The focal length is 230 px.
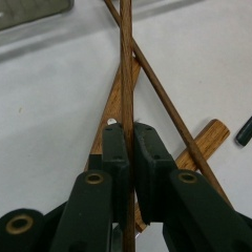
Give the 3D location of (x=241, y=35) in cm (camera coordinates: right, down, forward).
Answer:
(10.8, -8.5, 22.2)

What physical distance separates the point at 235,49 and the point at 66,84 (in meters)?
0.156

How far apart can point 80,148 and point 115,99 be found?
40mm

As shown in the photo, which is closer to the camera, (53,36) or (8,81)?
(8,81)

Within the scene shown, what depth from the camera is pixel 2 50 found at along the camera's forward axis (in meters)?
0.159

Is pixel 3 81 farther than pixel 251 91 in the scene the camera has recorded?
No

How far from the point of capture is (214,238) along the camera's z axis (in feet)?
0.164

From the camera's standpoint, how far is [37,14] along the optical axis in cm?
16.6

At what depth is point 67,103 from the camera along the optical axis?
159 mm

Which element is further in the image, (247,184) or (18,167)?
(247,184)

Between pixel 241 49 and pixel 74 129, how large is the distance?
0.169 m

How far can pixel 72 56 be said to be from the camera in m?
0.172

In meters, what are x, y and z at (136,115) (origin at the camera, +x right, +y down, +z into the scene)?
(0.007, -0.007, 0.168)

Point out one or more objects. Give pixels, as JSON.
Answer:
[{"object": "wooden chopstick", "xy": [126, 63]}]

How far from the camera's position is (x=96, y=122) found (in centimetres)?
16.0

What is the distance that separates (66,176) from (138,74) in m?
0.093

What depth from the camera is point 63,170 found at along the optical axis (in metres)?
0.144

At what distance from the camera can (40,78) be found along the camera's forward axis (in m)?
0.160
